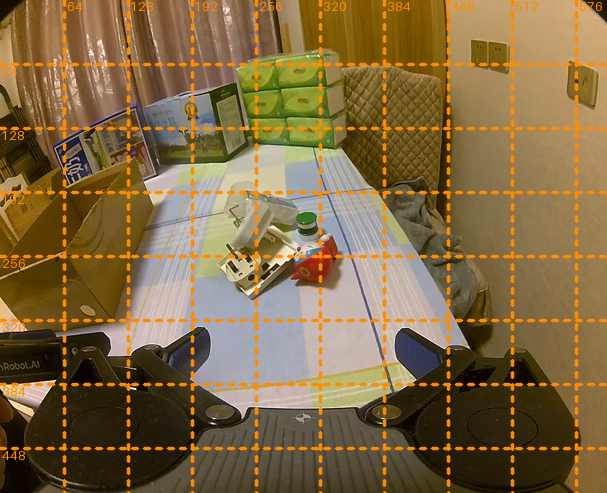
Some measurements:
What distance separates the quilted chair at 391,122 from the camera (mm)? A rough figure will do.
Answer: Its depth is about 804 mm.
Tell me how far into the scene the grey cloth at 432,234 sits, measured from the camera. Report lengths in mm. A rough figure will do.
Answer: About 757 mm from the camera.
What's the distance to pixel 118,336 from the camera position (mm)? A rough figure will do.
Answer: About 317 mm from the camera.
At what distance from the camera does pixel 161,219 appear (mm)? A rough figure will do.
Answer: Looks like 536 mm.
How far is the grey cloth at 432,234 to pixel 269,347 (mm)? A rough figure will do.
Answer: 642 mm or so.
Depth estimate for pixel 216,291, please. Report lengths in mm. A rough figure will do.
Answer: 366 mm from the camera.
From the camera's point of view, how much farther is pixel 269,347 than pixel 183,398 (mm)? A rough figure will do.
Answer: by 231 mm
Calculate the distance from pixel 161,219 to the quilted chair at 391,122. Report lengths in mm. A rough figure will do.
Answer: ~733 mm
